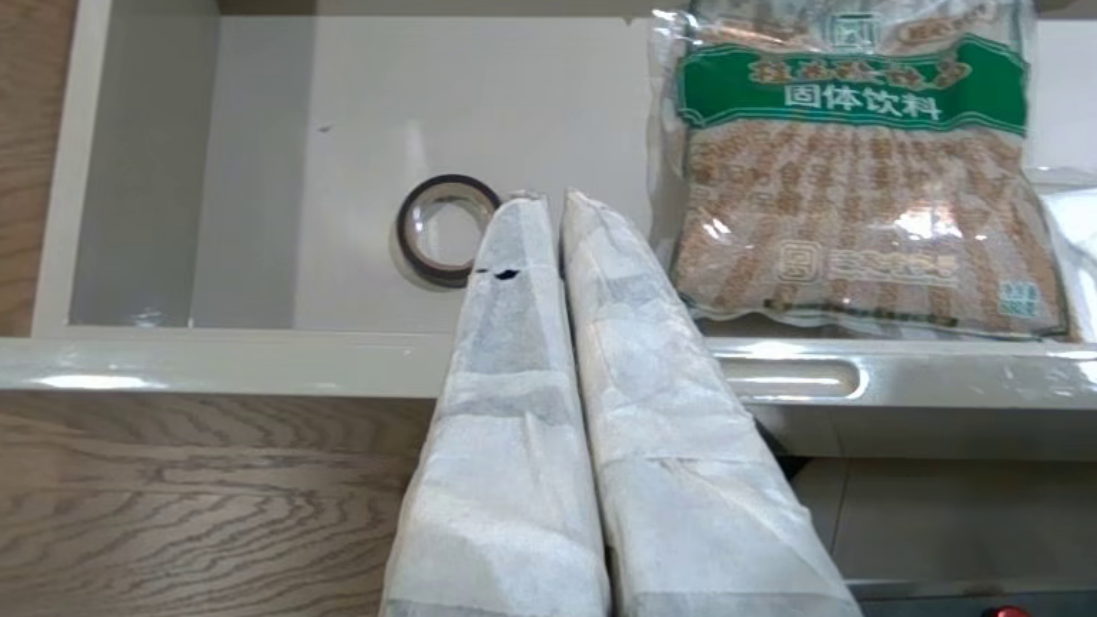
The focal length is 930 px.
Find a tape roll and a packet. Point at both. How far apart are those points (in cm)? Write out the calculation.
Tape roll: at (445, 226), depth ≈ 56.4 cm
Packet: at (849, 144), depth ≈ 51.0 cm
Gap in the image plane ≈ 22.7 cm
Depth gap = 56.4 − 51.0 = 5.4 cm
Total distance = √(gap in the image plane² + depth gap²) = √(22.7² + 5.4²) = 23.3 cm
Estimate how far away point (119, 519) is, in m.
0.925
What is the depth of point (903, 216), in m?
0.485
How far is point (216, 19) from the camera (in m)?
0.602
